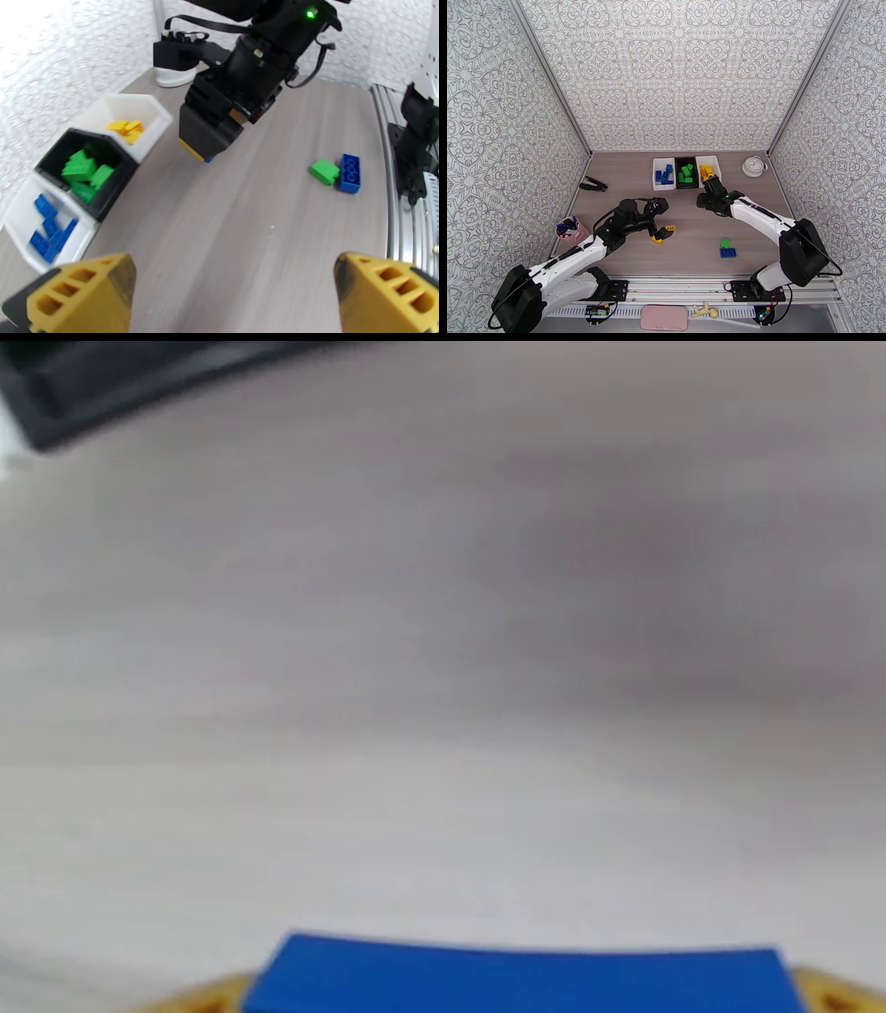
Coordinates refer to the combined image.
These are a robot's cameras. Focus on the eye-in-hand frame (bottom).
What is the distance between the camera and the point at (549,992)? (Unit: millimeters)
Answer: 75 millimeters
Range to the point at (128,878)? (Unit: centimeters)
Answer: 21.2 centimeters
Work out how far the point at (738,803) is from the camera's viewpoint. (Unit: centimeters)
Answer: 16.2 centimeters
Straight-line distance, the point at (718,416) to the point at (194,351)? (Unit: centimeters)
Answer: 12.8 centimeters
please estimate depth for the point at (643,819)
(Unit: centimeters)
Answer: 16.8 centimeters
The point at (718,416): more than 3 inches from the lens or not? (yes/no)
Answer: yes
